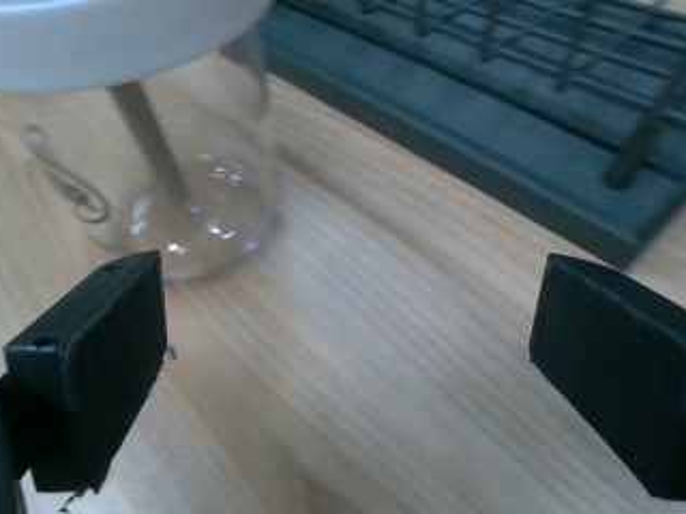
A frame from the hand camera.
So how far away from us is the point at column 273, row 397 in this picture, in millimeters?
139 mm.

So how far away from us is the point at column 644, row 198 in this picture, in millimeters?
165 mm.

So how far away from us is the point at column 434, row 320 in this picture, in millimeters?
156 mm.

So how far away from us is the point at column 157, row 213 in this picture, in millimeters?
128 mm.

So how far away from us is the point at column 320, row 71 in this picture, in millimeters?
217 mm.

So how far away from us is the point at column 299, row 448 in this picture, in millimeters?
131 mm.

